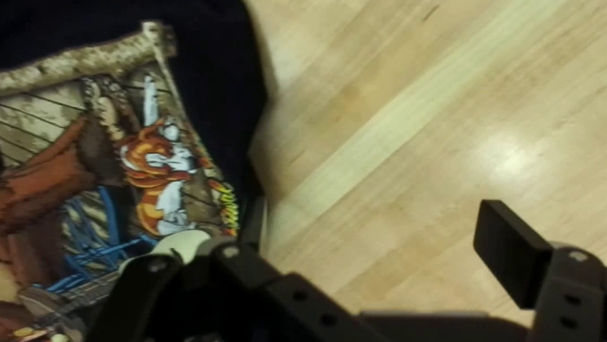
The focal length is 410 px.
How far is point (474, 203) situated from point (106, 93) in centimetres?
24.0

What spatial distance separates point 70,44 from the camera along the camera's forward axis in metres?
0.23

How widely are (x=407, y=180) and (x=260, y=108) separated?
107mm

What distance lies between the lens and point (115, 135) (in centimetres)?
24.6

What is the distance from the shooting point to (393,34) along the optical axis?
245mm

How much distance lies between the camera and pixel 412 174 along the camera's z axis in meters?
0.27

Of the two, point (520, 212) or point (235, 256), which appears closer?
point (235, 256)

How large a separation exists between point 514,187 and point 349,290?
0.443 ft

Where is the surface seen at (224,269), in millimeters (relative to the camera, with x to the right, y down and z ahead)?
(-20, 25, 107)

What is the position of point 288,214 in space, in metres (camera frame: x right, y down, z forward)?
(-0.010, 0.031, 0.293)

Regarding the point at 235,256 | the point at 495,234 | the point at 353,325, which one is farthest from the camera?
the point at 495,234

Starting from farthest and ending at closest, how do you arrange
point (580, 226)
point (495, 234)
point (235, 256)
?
1. point (580, 226)
2. point (495, 234)
3. point (235, 256)

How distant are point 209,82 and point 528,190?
21.2cm

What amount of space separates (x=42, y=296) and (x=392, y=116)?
0.26m

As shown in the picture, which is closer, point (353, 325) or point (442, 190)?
point (353, 325)

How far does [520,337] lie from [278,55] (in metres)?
0.21

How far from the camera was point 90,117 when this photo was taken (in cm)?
24.1

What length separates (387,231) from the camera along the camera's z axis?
29.0cm

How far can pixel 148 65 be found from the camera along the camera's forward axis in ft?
0.76

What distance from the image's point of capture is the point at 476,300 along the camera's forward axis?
0.990 ft

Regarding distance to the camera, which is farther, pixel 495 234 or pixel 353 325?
pixel 495 234

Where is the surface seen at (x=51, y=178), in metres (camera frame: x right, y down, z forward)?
(-0.154, 0.005, 0.251)

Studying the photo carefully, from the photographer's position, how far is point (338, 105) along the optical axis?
10.36 inches
